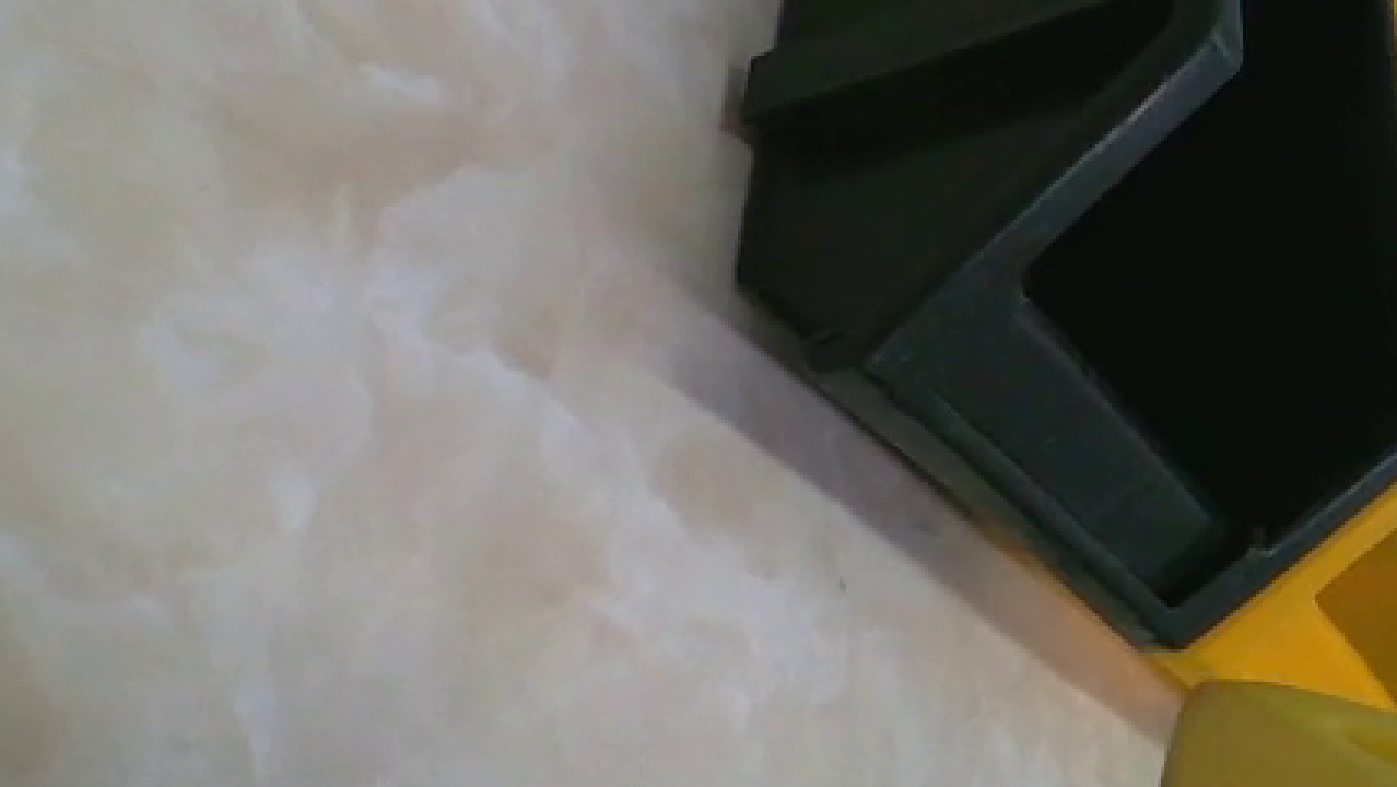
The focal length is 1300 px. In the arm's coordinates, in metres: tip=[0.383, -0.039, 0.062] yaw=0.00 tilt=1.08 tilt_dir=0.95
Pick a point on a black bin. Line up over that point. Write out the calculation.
Black bin: pixel (1064, 93)
Spot straight below the gripper: (152, 734)
Offset right in the image ~ 0.093 m
Offset up in the image ~ 0.083 m
Image right, in the arm's axes = (cos(yaw), sin(yaw)) = (cos(0.00), sin(0.00)) = (1.000, 0.000)
Image up, in the arm's axes = (-sin(yaw), cos(yaw)) = (0.000, 1.000)
Move = offset right * image right + offset up * image up = 0.093 * (1.000, 0.000) + 0.083 * (0.000, 1.000) = (0.093, 0.083) m
New position = tip + move = (0.383, -0.039) + (0.093, 0.083) = (0.476, 0.044) m
Length of the move = sqrt(0.093**2 + 0.083**2) = 0.125 m
Lined up before the move (within 0.02 m)? 0.125 >= 0.02, so no
